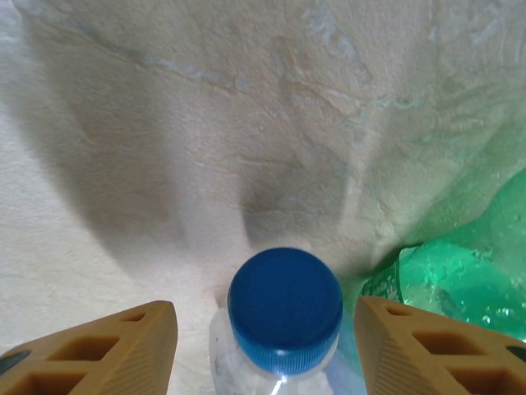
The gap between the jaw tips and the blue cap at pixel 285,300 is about 1.7 centimeters.
